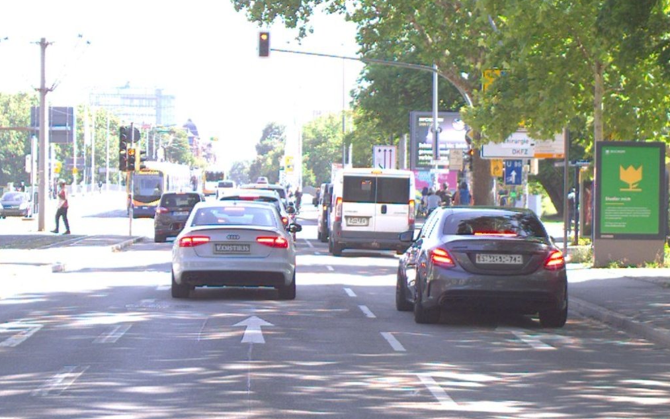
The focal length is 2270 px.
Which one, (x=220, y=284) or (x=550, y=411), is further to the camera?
(x=220, y=284)

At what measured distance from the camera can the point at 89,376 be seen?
1920 cm

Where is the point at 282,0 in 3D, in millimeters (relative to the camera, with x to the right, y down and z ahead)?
(-1620, -6416, 70302)

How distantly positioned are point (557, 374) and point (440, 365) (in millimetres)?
1164

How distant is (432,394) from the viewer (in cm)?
1777

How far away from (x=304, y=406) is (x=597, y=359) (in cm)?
630

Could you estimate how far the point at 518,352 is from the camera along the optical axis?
23.1 m

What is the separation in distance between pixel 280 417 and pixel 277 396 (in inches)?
66.4

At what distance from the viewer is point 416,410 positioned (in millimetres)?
16401

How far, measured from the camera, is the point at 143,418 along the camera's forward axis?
15544 mm

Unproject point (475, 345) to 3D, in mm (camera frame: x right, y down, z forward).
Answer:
(1492, 1434, 24018)

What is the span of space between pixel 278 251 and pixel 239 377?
1274cm

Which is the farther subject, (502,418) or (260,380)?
(260,380)

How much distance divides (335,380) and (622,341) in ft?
25.0

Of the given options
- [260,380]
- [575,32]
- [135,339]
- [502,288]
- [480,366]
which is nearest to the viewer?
[260,380]

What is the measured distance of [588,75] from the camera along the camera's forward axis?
47.5 metres

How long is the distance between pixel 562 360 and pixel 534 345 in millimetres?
2163

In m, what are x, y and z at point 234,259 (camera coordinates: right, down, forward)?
(-1.40, 0.70, 31.63)

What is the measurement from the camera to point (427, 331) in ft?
86.0

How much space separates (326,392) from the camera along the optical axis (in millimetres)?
17674

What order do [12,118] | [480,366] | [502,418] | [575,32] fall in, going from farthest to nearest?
[575,32]
[12,118]
[480,366]
[502,418]

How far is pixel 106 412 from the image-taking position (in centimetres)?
1592
